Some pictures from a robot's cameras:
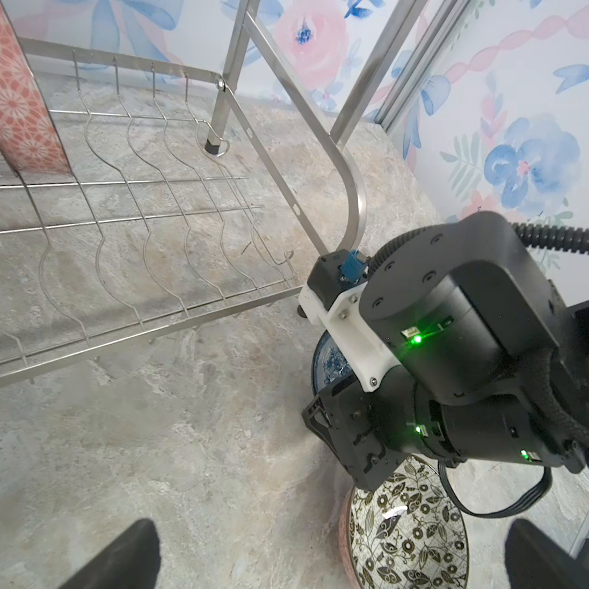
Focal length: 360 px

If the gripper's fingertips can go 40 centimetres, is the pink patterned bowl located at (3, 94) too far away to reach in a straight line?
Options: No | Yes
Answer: No
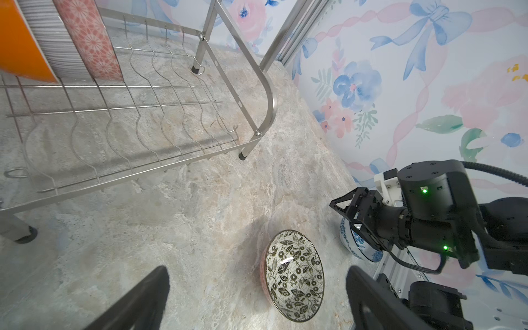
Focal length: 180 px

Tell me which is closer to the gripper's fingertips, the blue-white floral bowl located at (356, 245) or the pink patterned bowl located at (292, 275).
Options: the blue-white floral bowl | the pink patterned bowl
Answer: the pink patterned bowl
